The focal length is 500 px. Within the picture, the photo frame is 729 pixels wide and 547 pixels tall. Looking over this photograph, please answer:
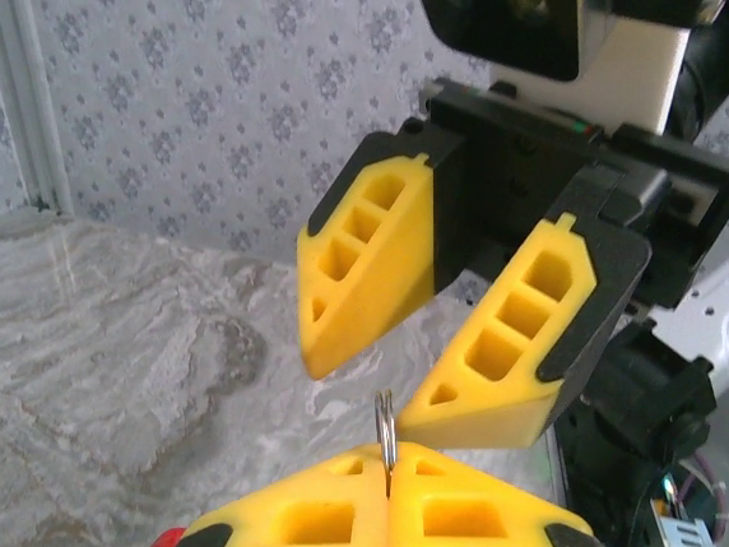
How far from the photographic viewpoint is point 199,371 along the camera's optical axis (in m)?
0.48

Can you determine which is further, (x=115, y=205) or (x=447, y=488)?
(x=115, y=205)

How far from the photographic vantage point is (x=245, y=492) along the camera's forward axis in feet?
1.25

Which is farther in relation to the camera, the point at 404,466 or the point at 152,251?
the point at 152,251

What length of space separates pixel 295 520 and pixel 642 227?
10.2 centimetres

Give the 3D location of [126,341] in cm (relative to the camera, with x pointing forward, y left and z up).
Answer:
(50.9, 24.1, -6.9)

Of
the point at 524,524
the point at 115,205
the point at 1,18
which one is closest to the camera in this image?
the point at 524,524

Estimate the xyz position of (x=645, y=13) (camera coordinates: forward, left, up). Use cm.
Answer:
(9.8, -5.6, 5.2)

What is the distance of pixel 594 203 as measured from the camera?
0.389 feet

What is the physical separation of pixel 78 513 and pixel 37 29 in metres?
0.63

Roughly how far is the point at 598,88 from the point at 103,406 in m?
0.45

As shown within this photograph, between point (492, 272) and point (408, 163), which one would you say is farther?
point (492, 272)

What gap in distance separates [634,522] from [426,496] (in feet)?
1.34

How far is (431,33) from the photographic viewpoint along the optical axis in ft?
1.91

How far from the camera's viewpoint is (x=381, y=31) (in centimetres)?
59.1

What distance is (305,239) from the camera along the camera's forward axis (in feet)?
0.47

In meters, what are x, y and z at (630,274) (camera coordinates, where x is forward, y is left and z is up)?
(0.110, -0.059, 0.000)

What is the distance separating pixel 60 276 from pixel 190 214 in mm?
218

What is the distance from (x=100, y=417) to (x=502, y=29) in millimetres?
441

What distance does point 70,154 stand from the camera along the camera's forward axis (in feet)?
2.47

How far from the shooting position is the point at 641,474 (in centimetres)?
38.3

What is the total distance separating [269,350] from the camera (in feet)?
1.72

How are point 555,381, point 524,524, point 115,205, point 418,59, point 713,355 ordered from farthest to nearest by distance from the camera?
point 115,205 → point 418,59 → point 713,355 → point 555,381 → point 524,524
